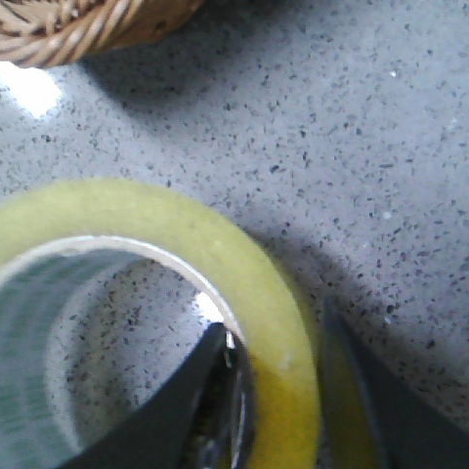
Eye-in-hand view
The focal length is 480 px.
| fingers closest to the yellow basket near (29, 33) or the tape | The tape |
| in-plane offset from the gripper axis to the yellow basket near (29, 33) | Left by 73 mm, then up by 73 mm |
